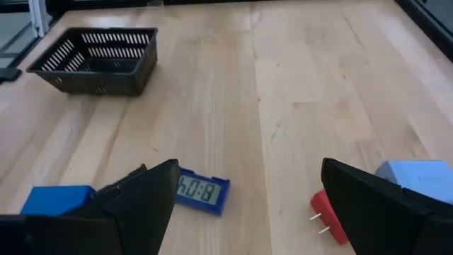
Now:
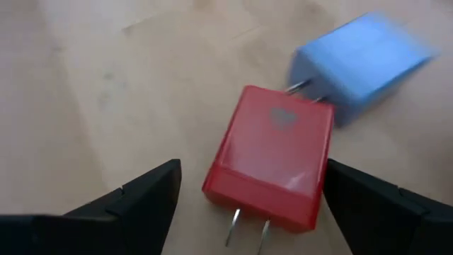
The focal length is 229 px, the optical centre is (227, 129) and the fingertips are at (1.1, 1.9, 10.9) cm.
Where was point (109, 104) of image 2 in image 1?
[275, 140]
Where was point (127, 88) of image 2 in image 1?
[285, 136]
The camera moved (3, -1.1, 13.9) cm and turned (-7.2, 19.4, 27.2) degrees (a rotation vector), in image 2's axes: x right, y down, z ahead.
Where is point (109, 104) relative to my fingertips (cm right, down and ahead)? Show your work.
Same point in image 1: (275, 140)
Lens distortion: small
Corrected for the turn = (275, 140) rotated by (7.2, -19.4, -27.2) degrees = (192, 107)
Shift in x = 192 - 109 = 83 px
Pixels from centre = 192 - 227 = -35 px
Depth = (focal length × move right - pixels from centre × move ahead) / shift = (229 × 3 - (-35) × 13.9) / 83 = (687 - (-486.5)) / 83 = 1173.5 / 83 = 14.1 cm
Right of the camera = (x - centre x) × depth / focal length = (109 - 227) × 14.1 / 229 = -7.3 cm
Down from the camera = (y - centre y) × depth / focal length = (104 - 129) × 14.1 / 229 = -1.5 cm
Offset = (right, down, depth) - fingertips = (-7.3, -1.5, 14.1) - (1.1, 1.9, 10.9) = (-8.4, -3.4, 3.2) cm
Between the fingers? no
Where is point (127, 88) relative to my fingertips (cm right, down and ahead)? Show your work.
Same point in image 1: (285, 136)
Lens distortion: small
Corrected for the turn = (285, 136) rotated by (7.2, -19.4, -27.2) degrees = (199, 99)
Shift in x = 199 - 127 = 72 px
Pixels from centre = 199 - 227 = -28 px
Depth = (focal length × move right - pixels from centre × move ahead) / shift = (229 × 3 - (-28) × 13.9) / 72 = (687 - (-389.2)) / 72 = 1076.2 / 72 = 14.9 cm
Right of the camera = (x - centre x) × depth / focal length = (127 - 227) × 14.9 / 229 = -6.5 cm
Down from the camera = (y - centre y) × depth / focal length = (88 - 129) × 14.9 / 229 = -2.7 cm
Offset = (right, down, depth) - fingertips = (-6.5, -2.7, 14.9) - (1.1, 1.9, 10.9) = (-7.6, -4.6, 4.0) cm
Between the fingers? no
